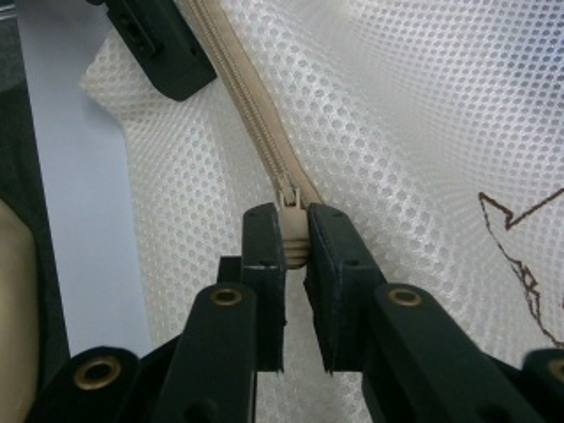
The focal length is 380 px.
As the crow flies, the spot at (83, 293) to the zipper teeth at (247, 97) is 10.2 centimeters.
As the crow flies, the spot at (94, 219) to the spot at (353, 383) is 12.0 centimeters.
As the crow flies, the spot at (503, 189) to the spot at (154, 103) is 14.9 centimeters.
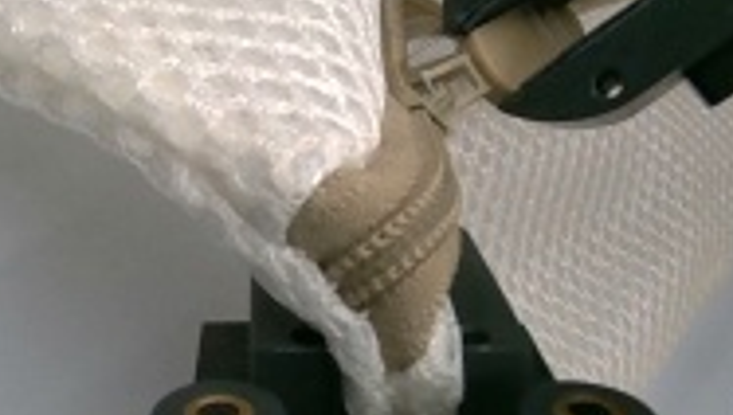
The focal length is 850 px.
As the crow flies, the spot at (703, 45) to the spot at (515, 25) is 1.9 centimeters.
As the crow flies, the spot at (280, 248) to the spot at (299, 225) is 0.3 centimeters.
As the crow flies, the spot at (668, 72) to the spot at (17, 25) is 6.6 centimeters.
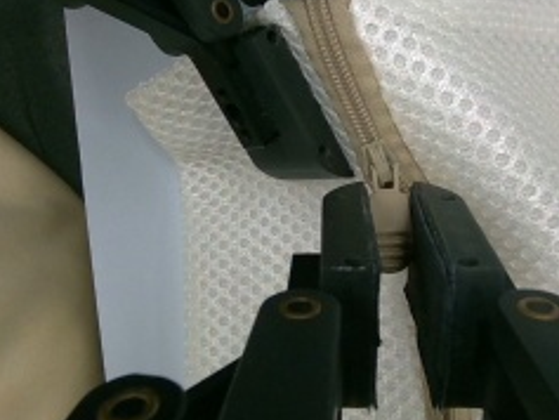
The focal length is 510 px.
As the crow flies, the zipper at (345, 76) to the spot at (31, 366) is 18.4 centimeters.
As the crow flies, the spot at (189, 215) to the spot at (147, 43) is 5.6 centimeters.
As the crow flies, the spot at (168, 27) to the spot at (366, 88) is 4.9 centimeters.
